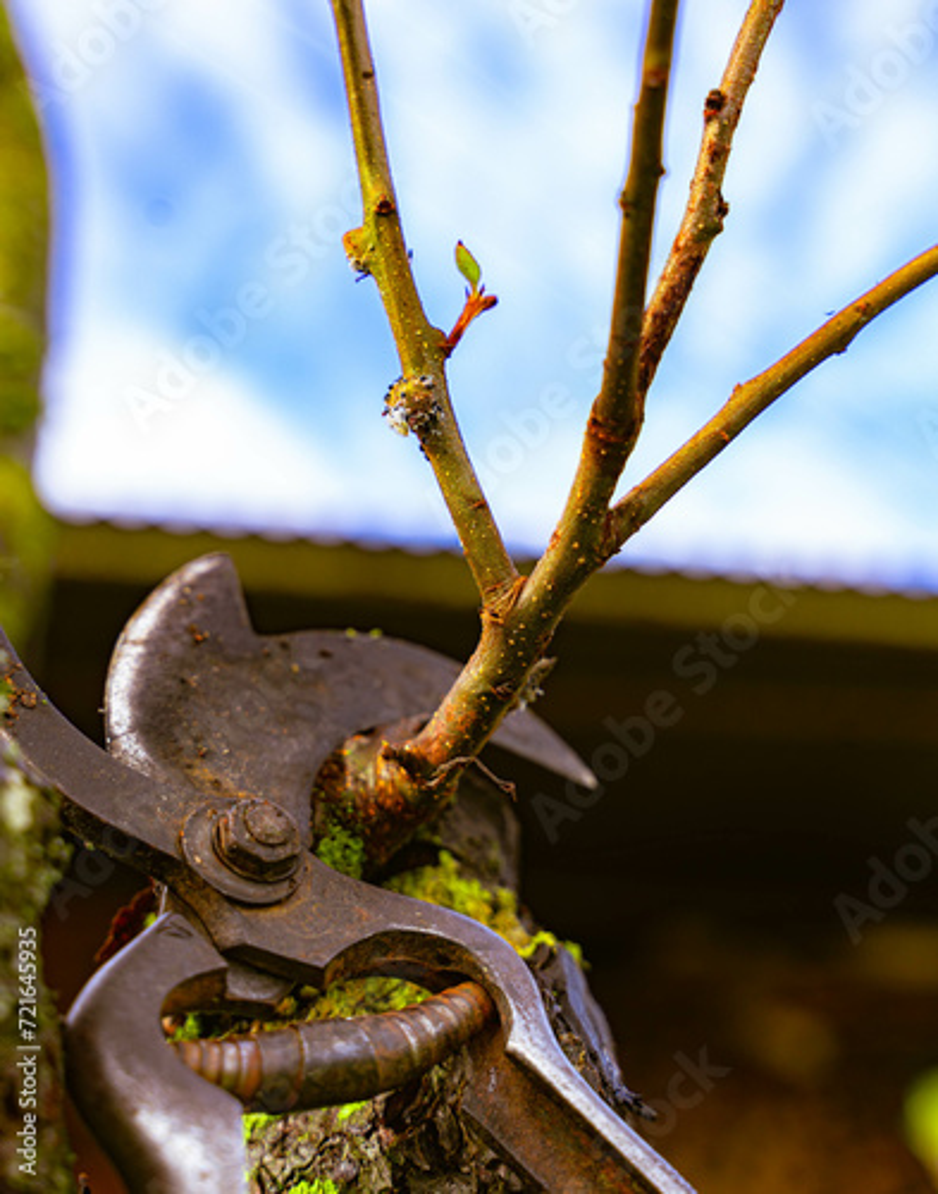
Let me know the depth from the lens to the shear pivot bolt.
21.8 centimetres

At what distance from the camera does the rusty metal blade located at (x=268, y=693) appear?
26.2 centimetres

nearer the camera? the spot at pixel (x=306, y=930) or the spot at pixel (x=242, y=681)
the spot at pixel (x=306, y=930)

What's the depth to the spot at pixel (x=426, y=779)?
23.8 centimetres

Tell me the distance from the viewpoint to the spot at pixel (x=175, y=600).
26.5 centimetres

